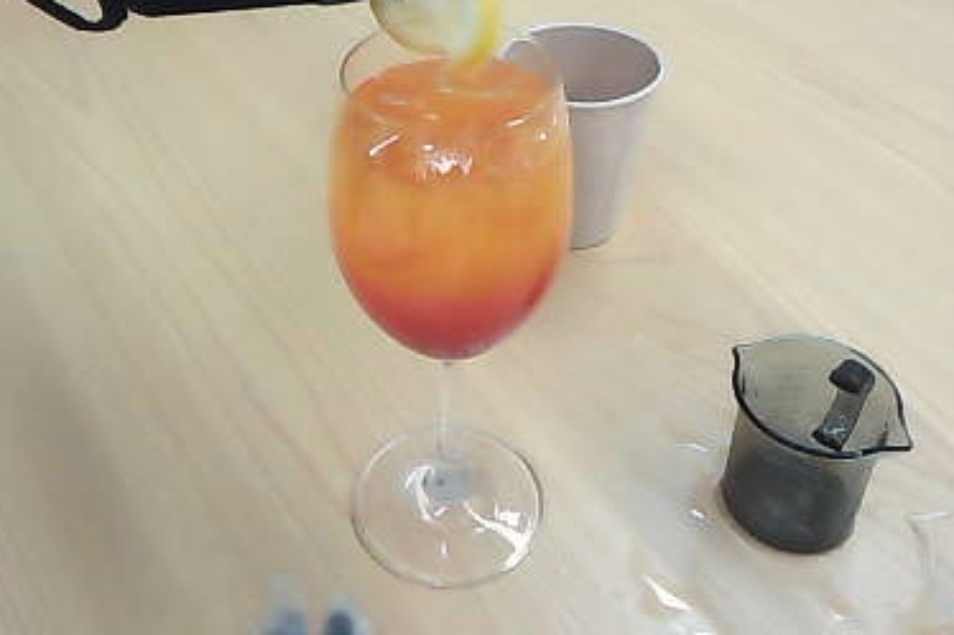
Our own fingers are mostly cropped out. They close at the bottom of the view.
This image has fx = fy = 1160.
- Q: how far are the fingertips from the lemon slice seen at x=447, y=6? Tell me briefly.
- Roughly 0.270 m.
